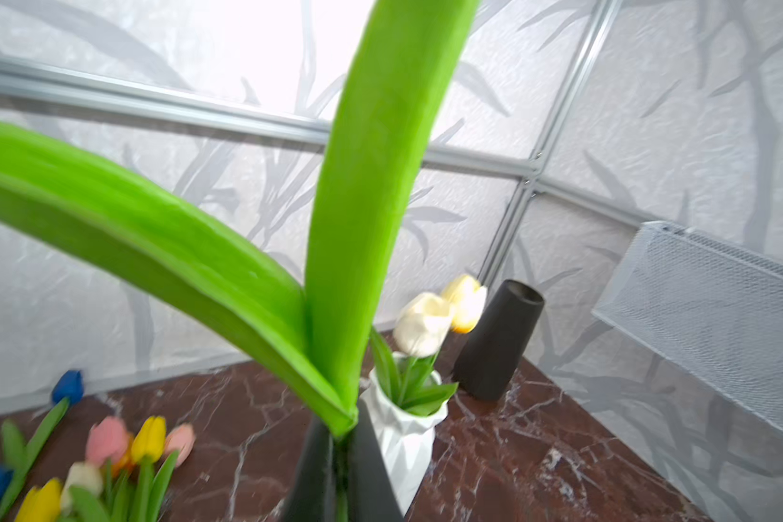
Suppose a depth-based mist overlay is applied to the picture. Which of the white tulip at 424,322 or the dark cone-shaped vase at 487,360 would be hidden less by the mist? the white tulip
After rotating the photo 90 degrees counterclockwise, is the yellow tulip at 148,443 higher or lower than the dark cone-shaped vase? lower
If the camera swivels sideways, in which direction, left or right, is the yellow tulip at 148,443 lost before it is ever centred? right
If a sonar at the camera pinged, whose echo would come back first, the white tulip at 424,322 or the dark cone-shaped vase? the white tulip
